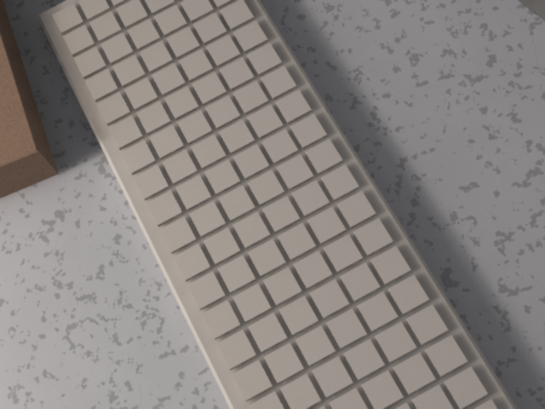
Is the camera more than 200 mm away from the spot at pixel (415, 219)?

yes

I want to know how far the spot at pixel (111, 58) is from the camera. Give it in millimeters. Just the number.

578

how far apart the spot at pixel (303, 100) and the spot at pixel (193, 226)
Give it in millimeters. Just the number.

99

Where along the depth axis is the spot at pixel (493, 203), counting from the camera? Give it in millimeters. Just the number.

525

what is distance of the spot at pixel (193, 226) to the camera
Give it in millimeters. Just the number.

531

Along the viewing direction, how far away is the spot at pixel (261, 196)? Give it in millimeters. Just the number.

528

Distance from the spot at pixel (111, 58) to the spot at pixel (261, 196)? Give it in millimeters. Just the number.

138

